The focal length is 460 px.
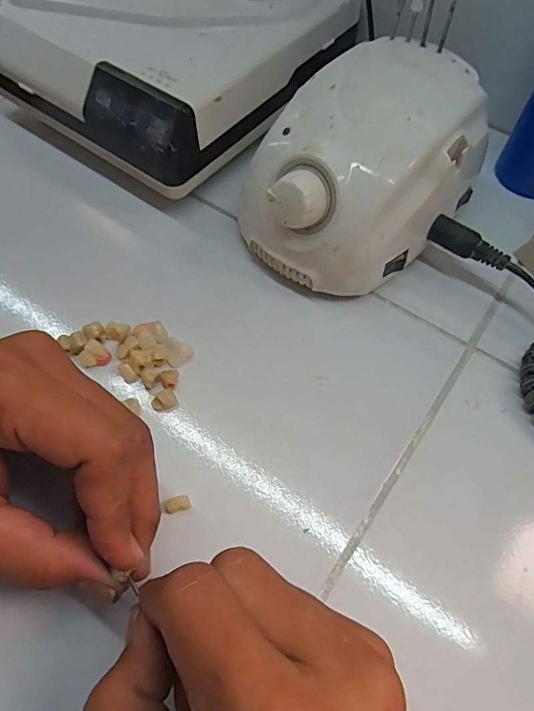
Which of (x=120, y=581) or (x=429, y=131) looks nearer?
(x=120, y=581)

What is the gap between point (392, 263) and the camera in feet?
0.867

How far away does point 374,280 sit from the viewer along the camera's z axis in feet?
0.873

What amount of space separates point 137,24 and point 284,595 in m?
0.341

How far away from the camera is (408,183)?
0.779ft

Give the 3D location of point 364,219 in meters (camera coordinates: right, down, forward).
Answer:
(0.050, -0.070, 0.240)

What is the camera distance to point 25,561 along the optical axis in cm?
16.7

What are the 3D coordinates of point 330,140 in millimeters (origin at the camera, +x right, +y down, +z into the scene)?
(33, -111, 239)

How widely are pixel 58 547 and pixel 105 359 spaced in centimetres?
11.1

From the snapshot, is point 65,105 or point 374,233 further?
point 65,105

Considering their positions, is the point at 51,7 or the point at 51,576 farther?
the point at 51,7

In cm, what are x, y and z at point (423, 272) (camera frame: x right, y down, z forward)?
(9.8, -5.2, 29.1)

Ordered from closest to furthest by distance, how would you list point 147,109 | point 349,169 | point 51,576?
point 51,576
point 349,169
point 147,109

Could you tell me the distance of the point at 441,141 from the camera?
0.783 ft

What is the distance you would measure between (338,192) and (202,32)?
0.158 meters

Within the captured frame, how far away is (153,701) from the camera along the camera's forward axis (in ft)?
0.467

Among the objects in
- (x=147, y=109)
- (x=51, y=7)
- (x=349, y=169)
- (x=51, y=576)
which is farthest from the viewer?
(x=51, y=7)

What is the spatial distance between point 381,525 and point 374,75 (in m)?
0.610

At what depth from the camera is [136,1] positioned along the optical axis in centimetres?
30.3

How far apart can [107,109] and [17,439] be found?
21.8 cm

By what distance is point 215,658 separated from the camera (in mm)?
121

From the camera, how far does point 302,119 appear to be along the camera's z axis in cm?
24.8

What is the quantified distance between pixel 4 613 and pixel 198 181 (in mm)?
256
